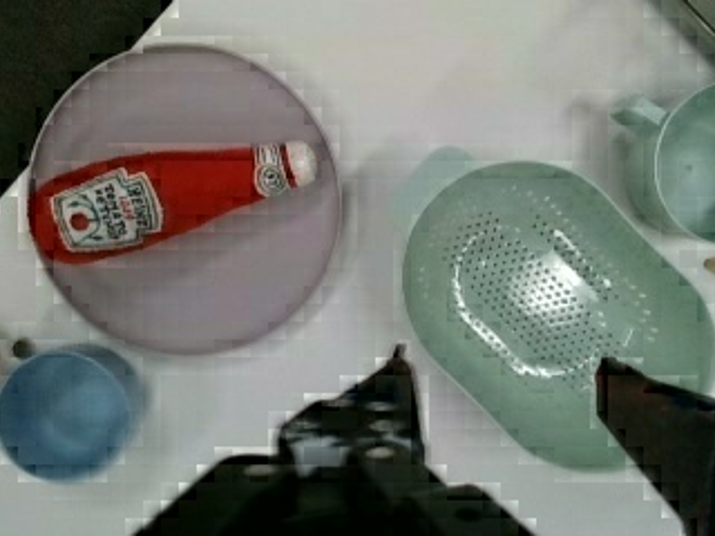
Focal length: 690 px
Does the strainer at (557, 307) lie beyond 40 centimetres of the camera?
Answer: yes
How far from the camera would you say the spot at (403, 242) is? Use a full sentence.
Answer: From the viewpoint of this photo, the spot at (403, 242) is 58.1 centimetres away.
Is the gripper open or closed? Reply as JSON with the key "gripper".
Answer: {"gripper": "open"}
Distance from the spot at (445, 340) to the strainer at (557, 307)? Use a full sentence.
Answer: The actual distance between the strainer at (557, 307) and the spot at (445, 340) is close to 9.5 centimetres.
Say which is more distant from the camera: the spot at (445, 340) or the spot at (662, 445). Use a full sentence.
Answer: Between the spot at (445, 340) and the spot at (662, 445), the greater distance from the camera belongs to the spot at (445, 340).
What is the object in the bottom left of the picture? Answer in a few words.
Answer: A blue cup or bowl
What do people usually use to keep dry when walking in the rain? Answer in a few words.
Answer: An umbrella or raincoat
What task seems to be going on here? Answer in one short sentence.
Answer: A robot gripper seems to be handling or sorting kitchen items on a white table.
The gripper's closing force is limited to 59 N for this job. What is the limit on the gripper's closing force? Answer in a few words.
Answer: 59 N
